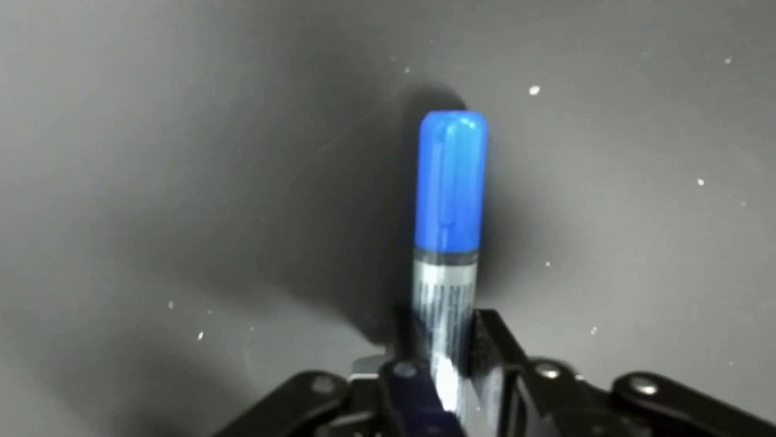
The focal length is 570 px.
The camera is 165mm above the table.
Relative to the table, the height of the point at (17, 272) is 0mm.
